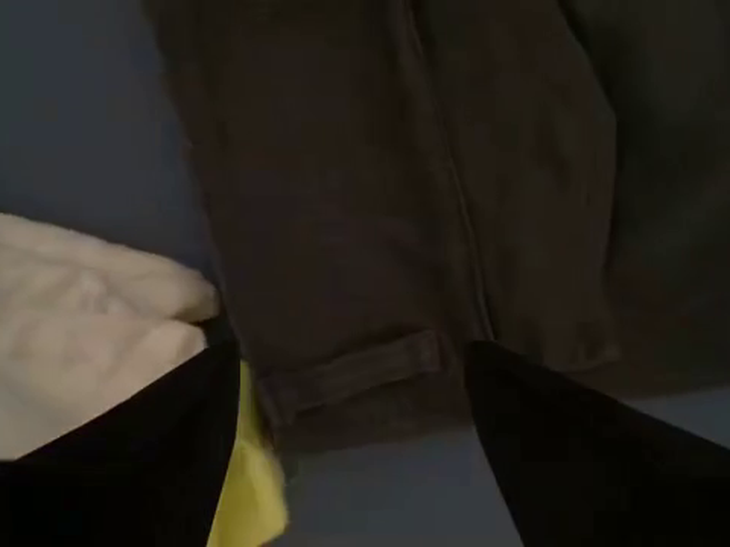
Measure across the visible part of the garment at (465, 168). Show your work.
True size ≈ 15.8 cm
Edges: (212, 236), (613, 129)
Apparent size = √((613 − 212)² + (236 − 129)²) = 415 px
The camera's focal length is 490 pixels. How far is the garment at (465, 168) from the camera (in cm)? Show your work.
Distance = focal length × true size / apparent size = 490 × 15.8 / 415 = 18.7 cm
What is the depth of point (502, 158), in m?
0.187
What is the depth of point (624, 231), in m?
0.192
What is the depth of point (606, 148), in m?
0.188
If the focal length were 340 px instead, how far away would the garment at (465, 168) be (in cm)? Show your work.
Distance = focal length × true size / apparent size = 340 × 15.8 / 415 = 12.9 cm
